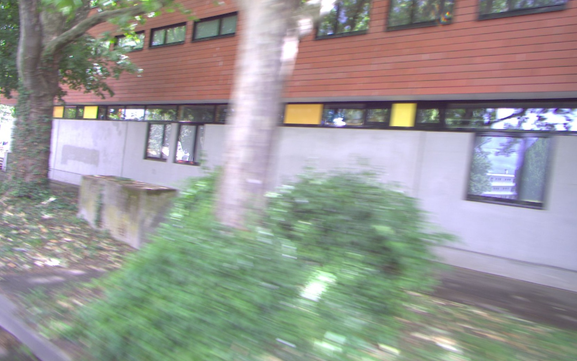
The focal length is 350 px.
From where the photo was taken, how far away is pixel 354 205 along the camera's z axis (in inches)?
153

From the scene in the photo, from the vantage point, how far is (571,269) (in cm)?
660

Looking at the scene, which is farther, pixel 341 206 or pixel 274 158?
pixel 341 206

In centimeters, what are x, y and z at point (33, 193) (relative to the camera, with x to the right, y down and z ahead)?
(-545, 27, 772)

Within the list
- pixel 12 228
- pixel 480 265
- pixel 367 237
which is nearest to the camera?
pixel 367 237

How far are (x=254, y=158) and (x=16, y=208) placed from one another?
21.0 ft

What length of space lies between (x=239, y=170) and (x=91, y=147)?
56.0 feet

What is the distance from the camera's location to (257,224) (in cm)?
327

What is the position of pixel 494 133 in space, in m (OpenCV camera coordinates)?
(4.72, -1.04, 7.70)

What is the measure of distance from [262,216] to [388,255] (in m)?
1.45

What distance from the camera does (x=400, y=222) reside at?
3525 millimetres

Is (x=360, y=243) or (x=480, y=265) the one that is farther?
(x=480, y=265)

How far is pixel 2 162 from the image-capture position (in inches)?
1012

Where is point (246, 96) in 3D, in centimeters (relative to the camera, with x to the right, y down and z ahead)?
(-39, -77, 335)

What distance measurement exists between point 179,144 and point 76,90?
500 cm

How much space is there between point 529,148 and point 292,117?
630cm

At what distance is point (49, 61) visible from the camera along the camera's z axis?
770 centimetres

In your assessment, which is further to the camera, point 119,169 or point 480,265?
point 119,169

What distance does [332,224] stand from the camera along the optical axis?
385 centimetres

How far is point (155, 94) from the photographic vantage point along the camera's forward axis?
1398 cm

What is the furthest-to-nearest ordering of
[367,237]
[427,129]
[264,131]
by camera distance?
[427,129] > [367,237] > [264,131]

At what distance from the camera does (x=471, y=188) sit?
25.7 feet

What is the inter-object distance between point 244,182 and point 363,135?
6.70 m
